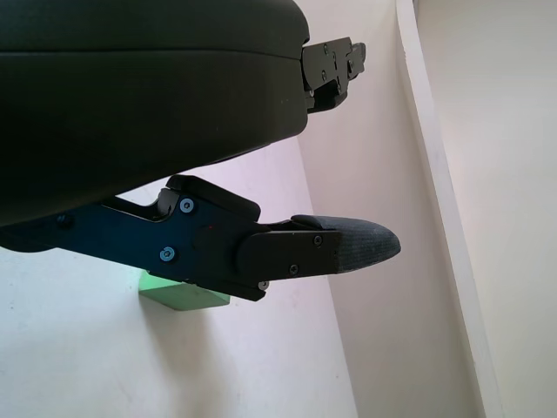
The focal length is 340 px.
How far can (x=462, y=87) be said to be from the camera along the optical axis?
0.511 m

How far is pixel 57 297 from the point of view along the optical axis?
16.2cm

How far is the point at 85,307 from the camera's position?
17.2 cm

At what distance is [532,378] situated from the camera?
1.650 feet

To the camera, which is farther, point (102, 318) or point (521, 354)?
point (521, 354)

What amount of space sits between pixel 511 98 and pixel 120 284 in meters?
0.555

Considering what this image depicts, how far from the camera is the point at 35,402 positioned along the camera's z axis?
144mm

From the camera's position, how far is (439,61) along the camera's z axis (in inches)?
20.53

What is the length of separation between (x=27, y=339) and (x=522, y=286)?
590mm

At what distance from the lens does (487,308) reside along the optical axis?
0.517 meters

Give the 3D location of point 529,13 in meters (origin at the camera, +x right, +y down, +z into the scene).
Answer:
(0.353, -0.269, 0.475)

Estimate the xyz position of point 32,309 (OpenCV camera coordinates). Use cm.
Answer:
(-11.0, 4.7, 15.2)

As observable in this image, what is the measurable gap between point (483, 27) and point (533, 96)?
0.406 ft

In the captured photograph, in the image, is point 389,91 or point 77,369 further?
point 389,91

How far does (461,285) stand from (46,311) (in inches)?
15.52

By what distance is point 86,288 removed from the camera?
6.90 inches

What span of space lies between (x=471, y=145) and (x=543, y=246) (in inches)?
6.88

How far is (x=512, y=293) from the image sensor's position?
0.504 meters

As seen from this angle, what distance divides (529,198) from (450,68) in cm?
22.5

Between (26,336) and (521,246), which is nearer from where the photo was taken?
(26,336)

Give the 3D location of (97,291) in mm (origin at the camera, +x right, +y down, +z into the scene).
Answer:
(-95, 45, 180)
